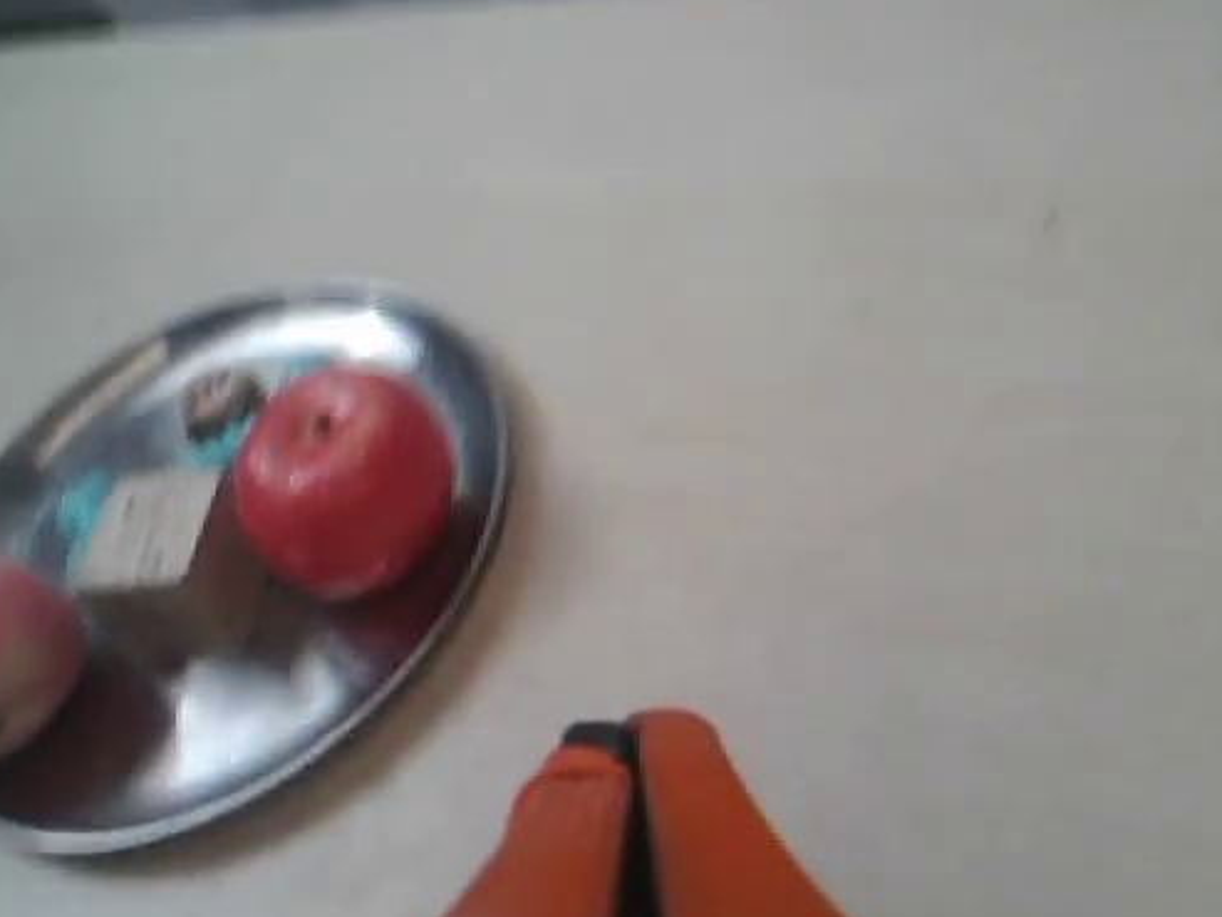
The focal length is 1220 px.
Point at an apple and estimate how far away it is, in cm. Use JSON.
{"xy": [345, 462], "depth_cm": 43.3}
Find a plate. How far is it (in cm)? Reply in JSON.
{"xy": [147, 757], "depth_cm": 45.9}
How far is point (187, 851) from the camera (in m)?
0.439
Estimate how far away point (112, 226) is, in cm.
68.4
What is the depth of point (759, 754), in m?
0.404
